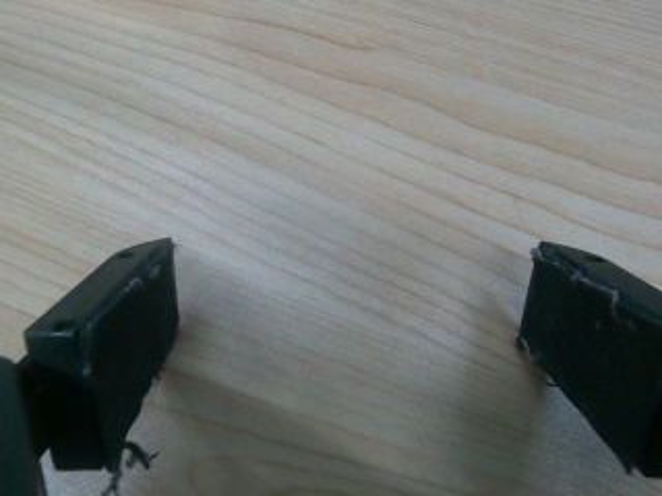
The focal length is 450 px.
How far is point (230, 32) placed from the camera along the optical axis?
150mm

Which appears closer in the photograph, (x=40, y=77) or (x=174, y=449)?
(x=174, y=449)

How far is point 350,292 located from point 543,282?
0.042 meters

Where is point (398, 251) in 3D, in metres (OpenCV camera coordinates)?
(0.017, 0.001, 0.115)

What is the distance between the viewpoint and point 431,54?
0.149 meters

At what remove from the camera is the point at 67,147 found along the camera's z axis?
124 millimetres

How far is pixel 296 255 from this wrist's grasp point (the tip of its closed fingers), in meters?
0.012

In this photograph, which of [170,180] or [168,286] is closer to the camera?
[168,286]

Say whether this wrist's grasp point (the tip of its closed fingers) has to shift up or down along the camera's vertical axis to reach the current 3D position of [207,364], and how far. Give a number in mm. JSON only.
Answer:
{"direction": "down", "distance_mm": 20}

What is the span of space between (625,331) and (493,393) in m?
0.039

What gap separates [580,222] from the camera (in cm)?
12.3

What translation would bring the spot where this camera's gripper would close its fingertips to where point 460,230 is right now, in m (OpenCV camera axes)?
(0.031, -0.011, 0.007)

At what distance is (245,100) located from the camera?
136 mm

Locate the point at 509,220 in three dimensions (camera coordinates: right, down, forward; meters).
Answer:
(0.047, -0.007, 0.122)

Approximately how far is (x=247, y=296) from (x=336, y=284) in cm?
2.2

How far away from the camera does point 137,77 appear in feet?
0.453

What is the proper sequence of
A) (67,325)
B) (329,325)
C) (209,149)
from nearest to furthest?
1. (67,325)
2. (329,325)
3. (209,149)

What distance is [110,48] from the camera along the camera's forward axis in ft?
0.471

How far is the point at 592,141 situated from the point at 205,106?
0.115 metres

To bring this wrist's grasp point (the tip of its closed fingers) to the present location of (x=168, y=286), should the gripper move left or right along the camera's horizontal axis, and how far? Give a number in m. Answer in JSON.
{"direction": "left", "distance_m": 0.034}

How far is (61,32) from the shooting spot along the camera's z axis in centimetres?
14.6

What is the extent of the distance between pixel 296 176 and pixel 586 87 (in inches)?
3.83

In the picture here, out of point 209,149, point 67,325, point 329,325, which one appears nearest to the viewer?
point 67,325

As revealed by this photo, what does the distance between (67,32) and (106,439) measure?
14.3 cm

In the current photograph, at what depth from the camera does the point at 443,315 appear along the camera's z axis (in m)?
0.108

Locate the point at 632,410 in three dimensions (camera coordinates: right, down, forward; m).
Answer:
(0.044, 0.024, 0.068)

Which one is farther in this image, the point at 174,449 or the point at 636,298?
the point at 174,449
